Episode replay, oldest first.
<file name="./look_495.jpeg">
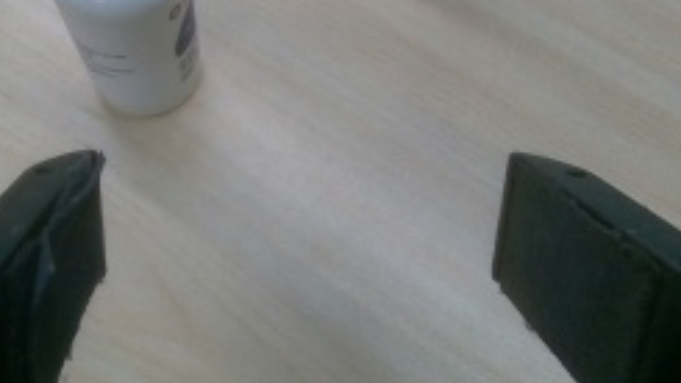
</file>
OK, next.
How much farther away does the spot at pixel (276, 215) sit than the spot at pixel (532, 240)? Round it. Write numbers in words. six centimetres
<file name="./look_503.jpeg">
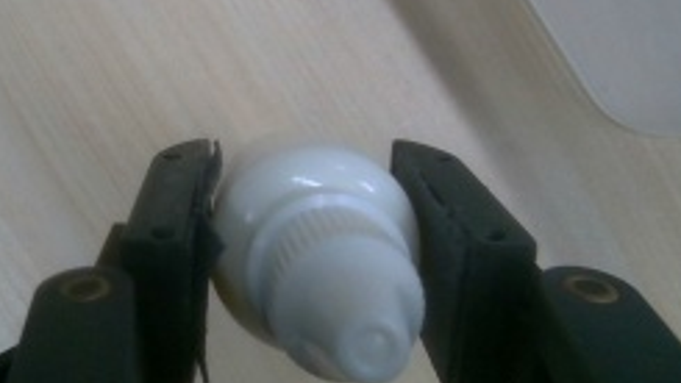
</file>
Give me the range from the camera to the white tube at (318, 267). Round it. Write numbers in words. seven centimetres
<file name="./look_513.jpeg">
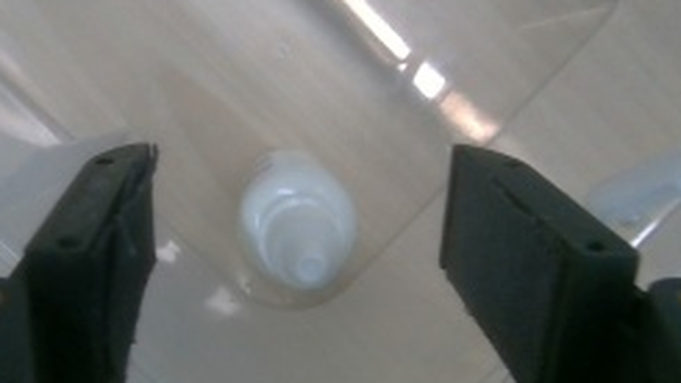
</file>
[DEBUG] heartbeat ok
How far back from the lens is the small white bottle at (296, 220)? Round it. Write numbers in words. twenty-one centimetres
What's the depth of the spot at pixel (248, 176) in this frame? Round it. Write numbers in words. twenty-one centimetres
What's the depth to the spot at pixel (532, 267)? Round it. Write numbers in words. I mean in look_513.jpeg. eight centimetres
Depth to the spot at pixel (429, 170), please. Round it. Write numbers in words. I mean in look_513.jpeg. twenty-two centimetres
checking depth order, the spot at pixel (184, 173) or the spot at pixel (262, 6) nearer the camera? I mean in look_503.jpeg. the spot at pixel (184, 173)
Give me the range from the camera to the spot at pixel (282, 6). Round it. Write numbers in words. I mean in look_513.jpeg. twenty centimetres
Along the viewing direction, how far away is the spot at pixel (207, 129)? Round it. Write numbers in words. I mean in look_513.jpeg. twenty centimetres
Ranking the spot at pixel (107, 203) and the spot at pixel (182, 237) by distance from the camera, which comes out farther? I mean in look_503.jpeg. the spot at pixel (107, 203)
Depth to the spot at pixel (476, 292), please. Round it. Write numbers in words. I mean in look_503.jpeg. eight centimetres
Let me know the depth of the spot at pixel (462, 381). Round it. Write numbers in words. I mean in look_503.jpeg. eight centimetres
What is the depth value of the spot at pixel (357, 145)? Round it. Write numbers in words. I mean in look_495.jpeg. seventeen centimetres
